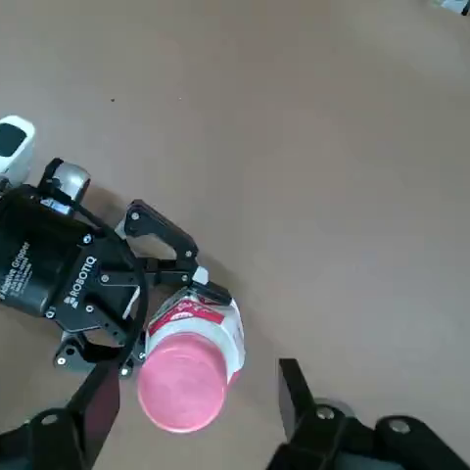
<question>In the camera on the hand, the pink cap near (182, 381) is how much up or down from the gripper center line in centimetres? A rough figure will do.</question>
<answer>Seen from the wrist camera, the pink cap near (182, 381) sits off the gripper axis vertically, at 1 centimeter down.</answer>
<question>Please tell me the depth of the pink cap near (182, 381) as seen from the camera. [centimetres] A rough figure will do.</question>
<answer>The pink cap near (182, 381) sits 17 centimeters from the camera.</answer>
